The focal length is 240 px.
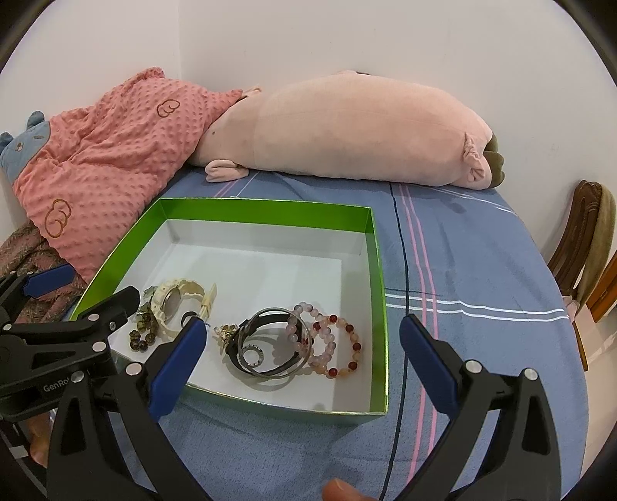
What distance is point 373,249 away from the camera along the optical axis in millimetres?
219

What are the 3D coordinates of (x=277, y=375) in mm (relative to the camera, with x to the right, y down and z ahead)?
(-23, 104, 179)

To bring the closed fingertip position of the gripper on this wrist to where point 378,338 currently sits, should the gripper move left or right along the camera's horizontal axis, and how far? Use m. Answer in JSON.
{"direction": "right", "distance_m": 0.052}

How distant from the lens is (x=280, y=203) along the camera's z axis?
0.259m

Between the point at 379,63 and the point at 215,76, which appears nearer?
the point at 379,63

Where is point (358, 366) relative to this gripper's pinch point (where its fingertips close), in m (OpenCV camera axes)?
(0.047, 0.067, 0.063)

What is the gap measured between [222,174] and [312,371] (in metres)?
0.400

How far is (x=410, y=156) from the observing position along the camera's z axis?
368 mm

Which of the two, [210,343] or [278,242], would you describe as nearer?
[210,343]

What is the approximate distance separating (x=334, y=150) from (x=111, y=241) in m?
0.405

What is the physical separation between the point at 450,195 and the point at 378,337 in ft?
1.353

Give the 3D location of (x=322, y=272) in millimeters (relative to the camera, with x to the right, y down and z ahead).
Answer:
(21, 24, 278)

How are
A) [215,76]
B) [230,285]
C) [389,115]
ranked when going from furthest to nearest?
[215,76] → [389,115] → [230,285]

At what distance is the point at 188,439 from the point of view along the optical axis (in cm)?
13.8

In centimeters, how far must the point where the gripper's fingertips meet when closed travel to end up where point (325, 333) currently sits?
9.8

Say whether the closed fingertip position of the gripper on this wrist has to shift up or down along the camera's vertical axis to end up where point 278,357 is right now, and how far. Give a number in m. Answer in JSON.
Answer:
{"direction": "down", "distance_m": 0.061}

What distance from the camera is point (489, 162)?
1.355ft

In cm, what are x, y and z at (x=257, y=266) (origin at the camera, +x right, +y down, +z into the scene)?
(-5.7, 1.7, 28.5)

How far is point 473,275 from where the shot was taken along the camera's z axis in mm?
268

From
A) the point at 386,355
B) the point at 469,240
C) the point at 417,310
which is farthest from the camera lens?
the point at 469,240

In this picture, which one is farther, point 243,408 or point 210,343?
point 210,343

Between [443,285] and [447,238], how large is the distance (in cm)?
10.3

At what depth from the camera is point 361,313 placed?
0.235m

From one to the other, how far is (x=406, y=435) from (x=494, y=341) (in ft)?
0.502

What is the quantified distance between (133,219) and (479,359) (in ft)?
1.770

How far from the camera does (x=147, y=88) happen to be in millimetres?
357

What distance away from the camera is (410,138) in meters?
0.354
